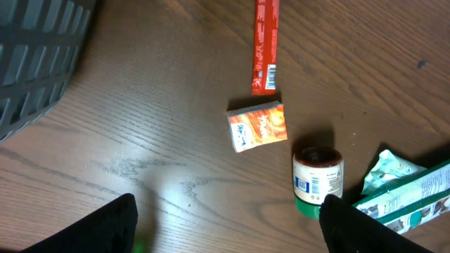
1. If the image centre were the origin and the x-axis pointed right, would the green lid @ (308,209)'s x value be negative or positive?
positive
2. Cropping in from just one edge, from which edge, top or bottom, would the red stick pack @ (264,25) survive longer than the green lid @ (308,209)?
bottom
3. After a left-right mirror of this image, would the green lid @ (308,209) sit in the left or right half?
left
4. Were the red stick pack @ (264,25) dragged directly away from the gripper, would it drift left or right in this view?
right
